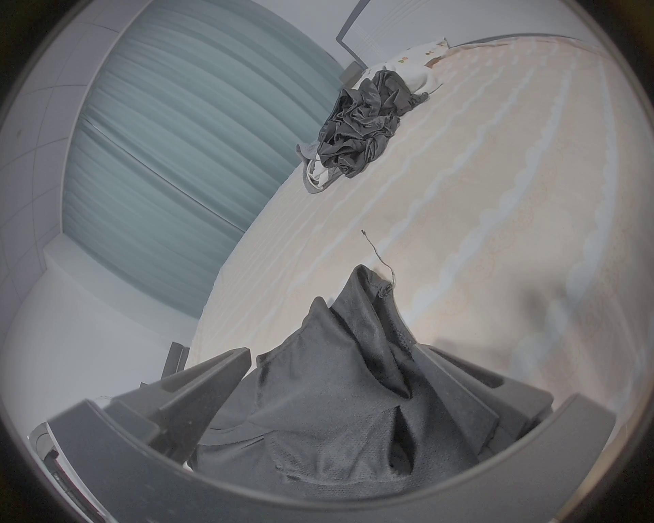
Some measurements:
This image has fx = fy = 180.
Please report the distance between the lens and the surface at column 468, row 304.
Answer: 96 mm
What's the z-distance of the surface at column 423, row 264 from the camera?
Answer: 136 mm
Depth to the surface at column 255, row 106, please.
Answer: 1063 mm
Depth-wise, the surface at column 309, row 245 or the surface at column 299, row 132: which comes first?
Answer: the surface at column 309, row 245
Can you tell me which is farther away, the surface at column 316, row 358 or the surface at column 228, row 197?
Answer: the surface at column 228, row 197
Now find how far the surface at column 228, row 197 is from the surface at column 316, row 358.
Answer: 1698 mm
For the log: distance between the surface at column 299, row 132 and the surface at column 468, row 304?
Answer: 1637 mm
